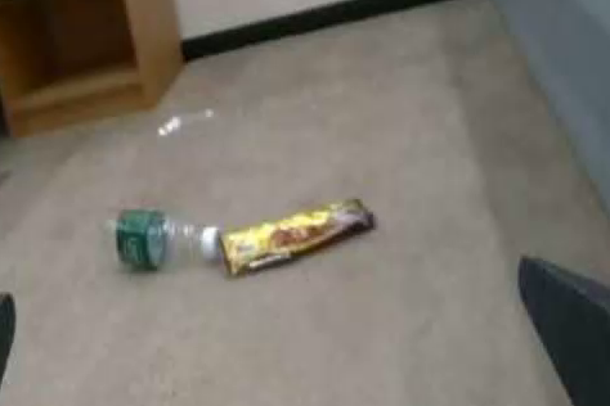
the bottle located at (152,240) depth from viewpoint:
88.9 centimetres
